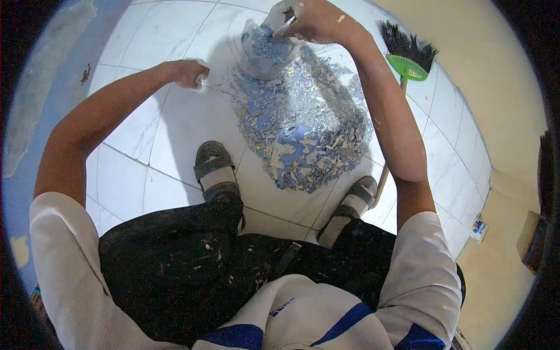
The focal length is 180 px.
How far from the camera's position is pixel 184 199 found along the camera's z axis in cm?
51.0

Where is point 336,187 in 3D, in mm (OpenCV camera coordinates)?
(188, 36, 552)

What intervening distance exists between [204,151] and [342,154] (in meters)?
0.395

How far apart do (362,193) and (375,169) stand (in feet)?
0.326

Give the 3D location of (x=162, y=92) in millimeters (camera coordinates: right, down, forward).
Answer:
(-347, -252, 415)

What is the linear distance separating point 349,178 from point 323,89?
0.940 ft

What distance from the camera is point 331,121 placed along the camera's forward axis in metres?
0.461

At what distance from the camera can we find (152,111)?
42.8 centimetres

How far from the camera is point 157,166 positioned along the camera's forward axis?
0.477 m

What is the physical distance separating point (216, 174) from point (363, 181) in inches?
17.85

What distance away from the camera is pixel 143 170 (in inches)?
18.79

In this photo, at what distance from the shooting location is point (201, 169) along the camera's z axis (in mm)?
474

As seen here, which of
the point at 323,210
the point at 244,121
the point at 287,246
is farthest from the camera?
the point at 323,210

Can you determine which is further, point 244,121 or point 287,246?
point 244,121

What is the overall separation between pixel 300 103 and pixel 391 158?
301 mm

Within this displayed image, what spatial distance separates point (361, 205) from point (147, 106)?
758 mm

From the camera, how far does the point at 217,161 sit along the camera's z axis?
47.0 centimetres

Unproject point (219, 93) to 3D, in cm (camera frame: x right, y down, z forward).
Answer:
(-16.1, -23.1, 44.4)

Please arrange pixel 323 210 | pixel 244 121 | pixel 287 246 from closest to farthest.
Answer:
pixel 287 246 → pixel 244 121 → pixel 323 210

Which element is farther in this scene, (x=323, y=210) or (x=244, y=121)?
(x=323, y=210)

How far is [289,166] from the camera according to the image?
19.90 inches

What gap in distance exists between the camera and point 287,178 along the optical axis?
52.1 cm
